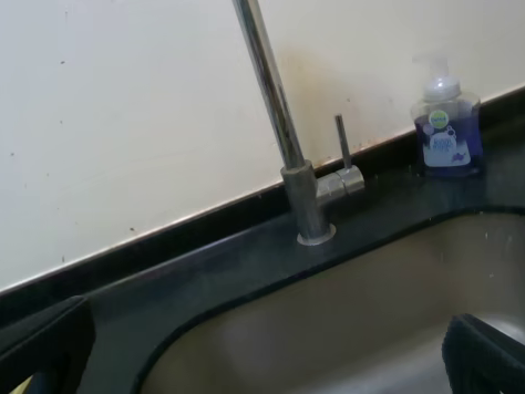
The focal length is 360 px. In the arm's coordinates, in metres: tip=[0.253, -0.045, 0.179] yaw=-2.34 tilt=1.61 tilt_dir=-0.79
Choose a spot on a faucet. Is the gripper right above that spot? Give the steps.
Faucet: at (287, 140)
Where the gripper would land: below the picture
Gap right in the picture ≈ -0.003 m
Gap up in the picture ≈ 0.318 m
Picture right, in the arm's axes = (cos(yaw), sin(yaw)) = (cos(-2.34), sin(-2.34)) = (-0.696, -0.718)
Picture up, in the arm's axes = (-sin(yaw), cos(yaw)) = (0.718, -0.696)
Move = gap right × picture right + gap up × picture up = -0.003 × (-0.696, -0.718) + 0.318 × (0.718, -0.696) = (0.230, -0.219) m
Target = tip + move = (0.253, -0.045) + (0.230, -0.219) = (0.483, -0.264) m
Length of the move = √(0.230² + (-0.219)²) = 0.318 m
Lined up (within 0.02 m)? 0.318 ≥ 0.02, so no
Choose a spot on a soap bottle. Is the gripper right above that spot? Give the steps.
Soap bottle: at (445, 126)
Where the gripper would land: below the picture
Gap right in the picture ≈ 0.187 m
Gap up in the picture ≈ 0.386 m
Picture right, in the arm's axes = (cos(yaw), sin(yaw)) = (cos(-2.34), sin(-2.34)) = (-0.696, -0.718)
Picture up, in the arm's axes = (-sin(yaw), cos(yaw)) = (0.718, -0.696)
Move = gap right × picture right + gap up × picture up = 0.187 × (-0.696, -0.718) + 0.386 × (0.718, -0.696) = (0.147, -0.403) m
Target = tip + move = (0.253, -0.045) + (0.147, -0.403) = (0.400, -0.448) m
Length of the move = √(0.147² + (-0.403)²) = 0.429 m
Lined up (within 0.02 m)? 0.429 ≥ 0.02, so no
